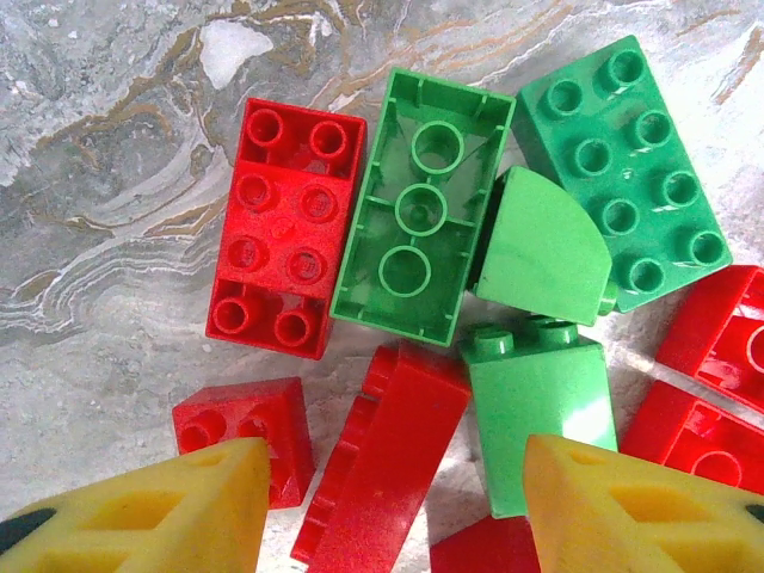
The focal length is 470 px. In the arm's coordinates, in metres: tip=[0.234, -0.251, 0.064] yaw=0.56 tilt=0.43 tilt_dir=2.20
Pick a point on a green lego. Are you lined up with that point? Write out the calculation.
Green lego: at (442, 131)
Where the gripper would land: (397, 433)
Gap right in the picture ≈ 0.012 m
Gap up in the picture ≈ 0.074 m
Picture right, in the arm's axes = (cos(yaw), sin(yaw)) = (cos(0.56), sin(0.56)) = (0.847, 0.531)
Picture up, in the arm's axes = (-sin(yaw), cos(yaw)) = (-0.531, 0.847)
Move = gap right × picture right + gap up × picture up = 0.012 × (0.847, 0.531) + 0.074 × (-0.531, 0.847) = (-0.029, 0.069) m
Target = tip + move = (0.234, -0.251) + (-0.029, 0.069) = (0.205, -0.182) m
Length of the move = √((-0.029)² + 0.069²) = 0.075 m
Lined up (within 0.02 m)? 0.075 ≥ 0.02, so no
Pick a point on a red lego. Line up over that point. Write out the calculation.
Red lego: at (388, 453)
Where the gripper would land: (397, 433)
Gap right in the picture ≈ -0.003 m
Gap up in the picture ≈ -0.004 m
Picture right, in the arm's axes = (cos(yaw), sin(yaw)) = (cos(0.56), sin(0.56)) = (0.847, 0.531)
Picture up, in the arm's axes = (-sin(yaw), cos(yaw)) = (-0.531, 0.847)
Move = gap right × picture right + gap up × picture up = -0.003 × (0.847, 0.531) + (-0.004) × (-0.531, 0.847) = (0.000, -0.005) m
Target = tip + move = (0.234, -0.251) + (0.000, -0.005) = (0.234, -0.256) m
Length of the move = √(0.000² + (-0.005)²) = 0.005 m
Lined up to begin with (within 0.02 m)? 0.005 < 0.02, so yes
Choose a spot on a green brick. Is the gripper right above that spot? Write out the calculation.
Green brick: at (540, 376)
Where the gripper would land: (397, 433)
Gap right in the picture ≈ 0.034 m
Gap up in the picture ≈ 0.014 m
Picture right, in the arm's axes = (cos(yaw), sin(yaw)) = (cos(0.56), sin(0.56)) = (0.847, 0.531)
Picture up, in the arm's axes = (-sin(yaw), cos(yaw)) = (-0.531, 0.847)
Move = gap right × picture right + gap up × picture up = 0.034 × (0.847, 0.531) + 0.014 × (-0.531, 0.847) = (0.021, 0.030) m
Target = tip + move = (0.234, -0.251) + (0.021, 0.030) = (0.255, -0.221) m
Length of the move = √(0.021² + 0.030²) = 0.037 m
Lined up (within 0.02 m)? 0.037 ≥ 0.02, so no
